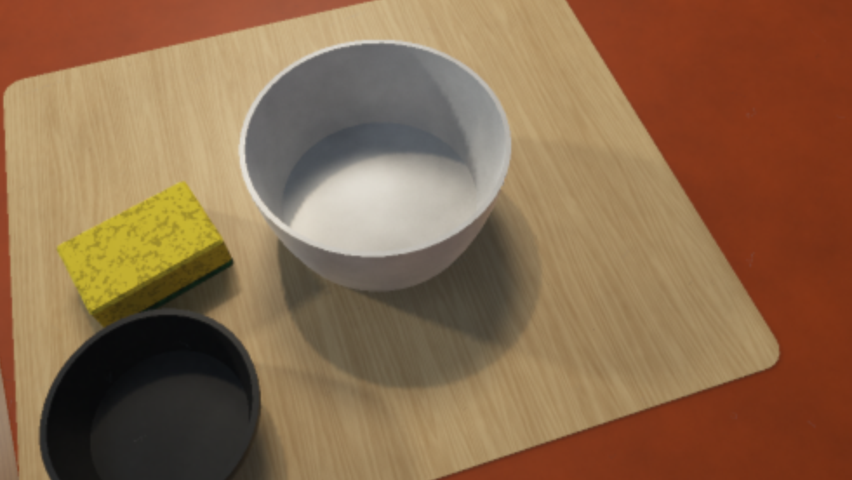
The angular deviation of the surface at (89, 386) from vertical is 19 deg.
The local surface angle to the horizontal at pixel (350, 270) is 81 deg.
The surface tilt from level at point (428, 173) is 0 deg.
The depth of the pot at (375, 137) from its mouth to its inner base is 2.5 inches.
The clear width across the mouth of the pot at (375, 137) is 6.1 inches.
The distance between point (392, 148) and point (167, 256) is 6.6 inches.
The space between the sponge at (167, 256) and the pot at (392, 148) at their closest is 1.1 inches.
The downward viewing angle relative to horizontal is 60 deg.
